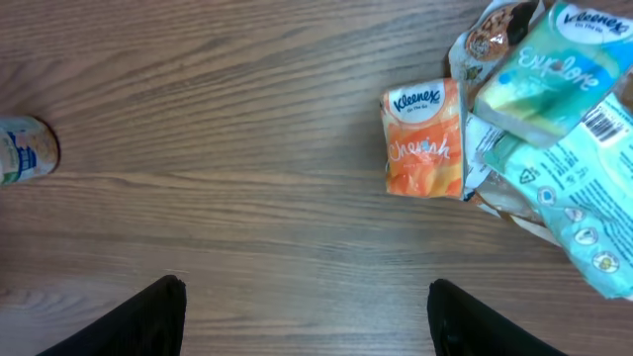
1. Scanning this photo from bottom to top, which do you reach first, the orange Kleenex pack at (422, 150) or the teal tissue pack at (547, 67)?
The orange Kleenex pack
2. Rebuilding this photo as paper cutout layers, should the orange Kleenex pack at (422, 150) be placed behind the jar?
No
3. Suppose the image is a map with north at the top. Is the barcode north of the teal tissue pack at (547, 67)?
No
4. If the two were slid sideways, each keeping its distance from the camera, until they overlapped in the picture, which of the orange Kleenex pack at (422, 150) or the jar would be on top?
The orange Kleenex pack
5. Suppose the image were accidentally flipped horizontally. Would the jar then show up to the left or right of the orange Kleenex pack at (422, 150)?
Right
6. If the gripper must avoid moving toward the jar, should it shift left or right in the camera image?
Right
